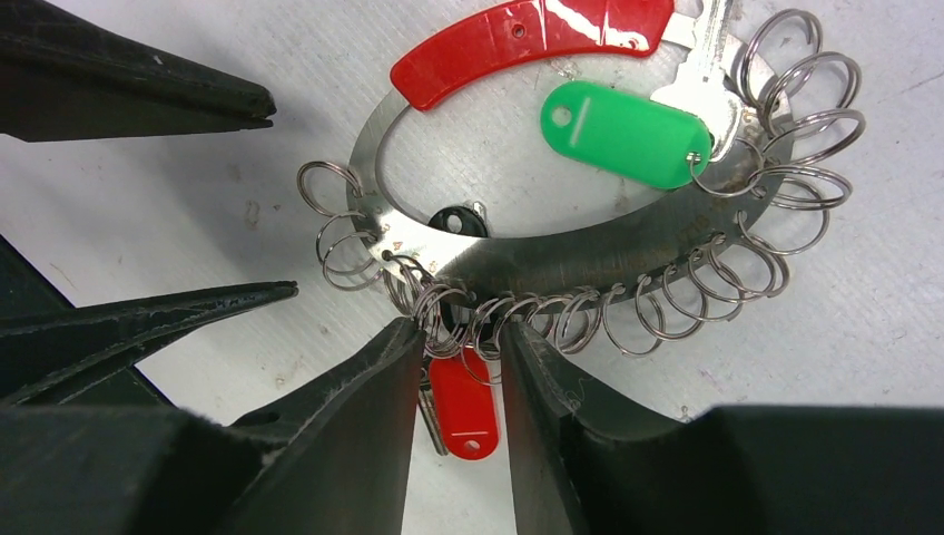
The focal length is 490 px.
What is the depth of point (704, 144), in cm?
13.3
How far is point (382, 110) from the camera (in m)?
0.157
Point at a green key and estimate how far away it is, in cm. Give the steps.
Location: (611, 128)
Edges: (543, 105), (707, 162)
Size in the image = √((707 - 543)² + (162 - 105)²) = 174 px
True size ≈ 4.9 cm
Distance from the camera = focal length · true size / size in the image = 490 · 4.9 / 174 = 13.8 cm
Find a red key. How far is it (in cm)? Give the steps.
Location: (466, 415)
Edges: (435, 410), (492, 399)
Size in the image = √((492 - 435)² + (410 - 399)²) = 58 px
True size ≈ 2.2 cm
Distance from the camera = focal length · true size / size in the image = 490 · 2.2 / 58 = 18.6 cm
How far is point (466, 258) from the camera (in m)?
0.164
